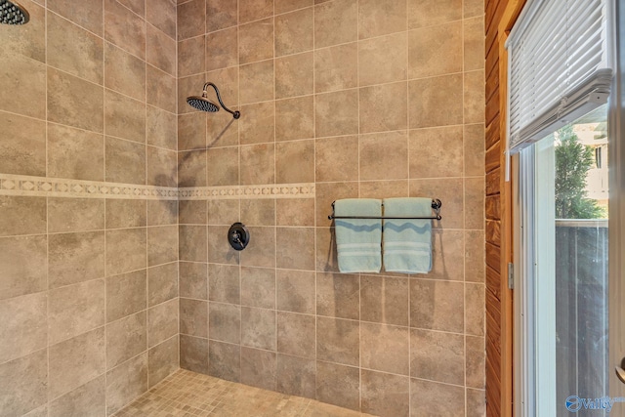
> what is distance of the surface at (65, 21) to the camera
I'd estimate 1.54 metres.
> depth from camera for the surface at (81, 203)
It's roughly 1.60 metres from the lens.
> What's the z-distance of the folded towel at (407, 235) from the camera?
Approximately 1.60 metres.
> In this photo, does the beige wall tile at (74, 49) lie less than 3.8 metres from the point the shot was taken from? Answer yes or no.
Yes.
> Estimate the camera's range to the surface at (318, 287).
The surface at (318, 287) sits about 1.82 metres away.
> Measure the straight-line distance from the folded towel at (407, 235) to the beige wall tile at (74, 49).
That's roughly 1.93 metres.
